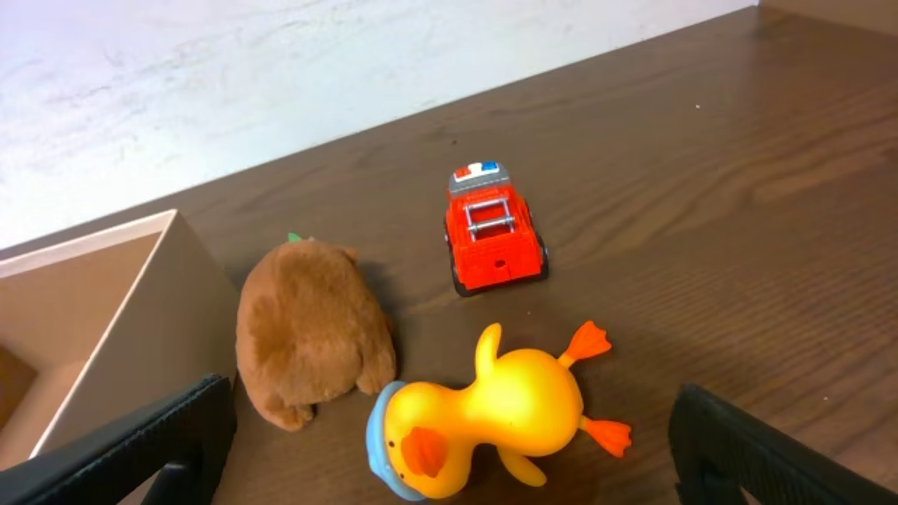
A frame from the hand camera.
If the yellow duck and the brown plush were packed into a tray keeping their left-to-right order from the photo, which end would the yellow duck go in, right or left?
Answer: right
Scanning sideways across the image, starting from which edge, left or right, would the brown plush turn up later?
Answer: right
